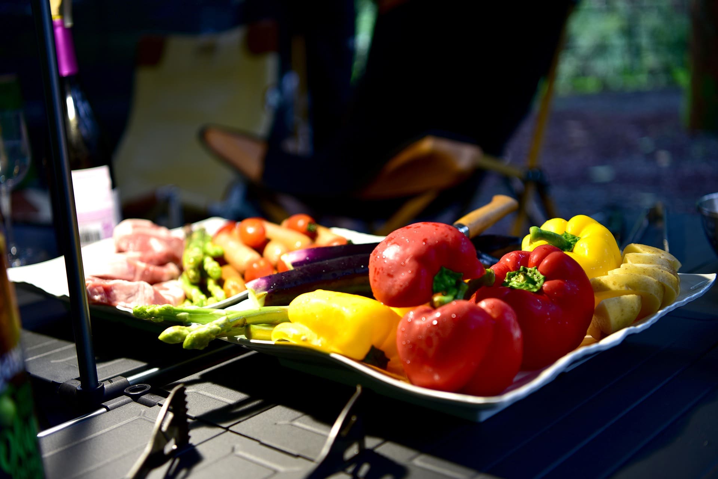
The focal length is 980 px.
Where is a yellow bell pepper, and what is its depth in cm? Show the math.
Position in the image: (341, 325)
Edge pixels: (274, 326), (395, 332)
Apparent size = sqrt((395 - 274)**2 + (332 - 326)**2) = 121 px
True size ~ 8.6 cm
Depth = focal length * true size / apparent size = 980 * 8.6 / 121 = 69.7 cm
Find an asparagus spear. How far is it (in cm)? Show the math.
Position in the image: (208, 322)
Edge pixels: (136, 316), (287, 319)
Apparent size = sqrt((287 - 136)**2 + (319 - 316)**2) = 151 px
True size ~ 11.3 cm
Depth = focal length * true size / apparent size = 980 * 11.3 / 151 = 73.3 cm
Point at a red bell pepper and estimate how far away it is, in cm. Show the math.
Position in the image: (461, 347)
Edge pixels: (396, 345), (521, 348)
Apparent size = sqrt((521 - 396)**2 + (348 - 345)**2) = 125 px
True size ~ 8.3 cm
Depth = focal length * true size / apparent size = 980 * 8.3 / 125 = 65.1 cm
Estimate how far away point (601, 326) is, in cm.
71.1
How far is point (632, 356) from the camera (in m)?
0.770
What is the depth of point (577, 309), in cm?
69.2
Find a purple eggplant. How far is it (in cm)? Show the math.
Position in the image: (314, 280)
Edge pixels: (249, 291), (368, 270)
Apparent size = sqrt((368 - 249)**2 + (291 - 270)**2) = 121 px
True size ~ 9.9 cm
Depth = focal length * true size / apparent size = 980 * 9.9 / 121 = 80.2 cm
